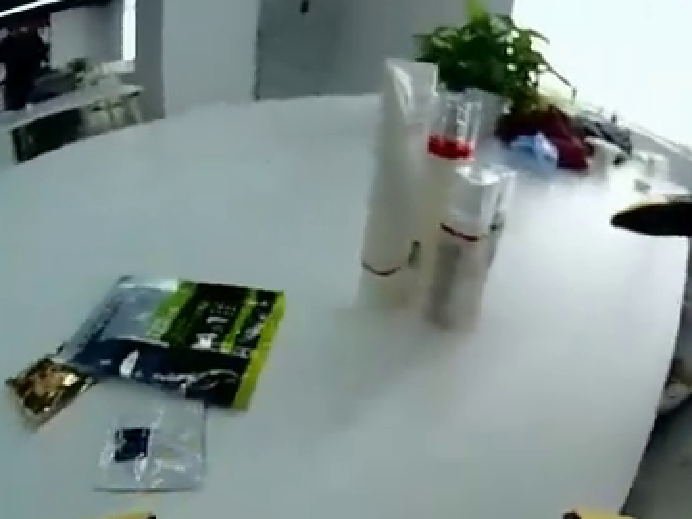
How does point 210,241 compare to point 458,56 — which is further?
point 458,56

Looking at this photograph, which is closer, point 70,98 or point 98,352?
point 98,352

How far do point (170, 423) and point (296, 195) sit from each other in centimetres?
35.0

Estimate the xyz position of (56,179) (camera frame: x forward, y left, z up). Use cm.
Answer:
(58.8, 51.1, 17.4)

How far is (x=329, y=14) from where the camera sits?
2718mm

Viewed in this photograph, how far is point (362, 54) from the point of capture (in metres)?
2.710

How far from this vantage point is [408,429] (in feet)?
0.728

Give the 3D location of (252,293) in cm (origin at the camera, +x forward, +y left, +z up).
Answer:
(32.0, 7.5, -2.6)

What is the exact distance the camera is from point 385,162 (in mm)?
260

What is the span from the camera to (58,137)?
2.432 m

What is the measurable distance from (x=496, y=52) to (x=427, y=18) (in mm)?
1804

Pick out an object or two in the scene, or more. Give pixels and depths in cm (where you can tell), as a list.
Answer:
- tall white tube [395,162]: 26.0 cm
- small gold sachet [45,387]: 21.6 cm
- white table [329,510]: 17.4 cm
- shorter white bottle [466,248]: 26.6 cm
- red collar [450,147]: 29.2 cm
- clear sachet [152,444]

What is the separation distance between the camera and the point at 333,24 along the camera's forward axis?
2739mm

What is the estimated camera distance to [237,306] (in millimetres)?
306

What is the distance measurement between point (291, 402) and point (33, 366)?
203 mm

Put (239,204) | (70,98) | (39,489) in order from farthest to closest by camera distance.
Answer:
(70,98) > (239,204) > (39,489)

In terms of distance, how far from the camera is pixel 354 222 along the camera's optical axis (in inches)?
17.84

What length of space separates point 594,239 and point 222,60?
8.826 feet
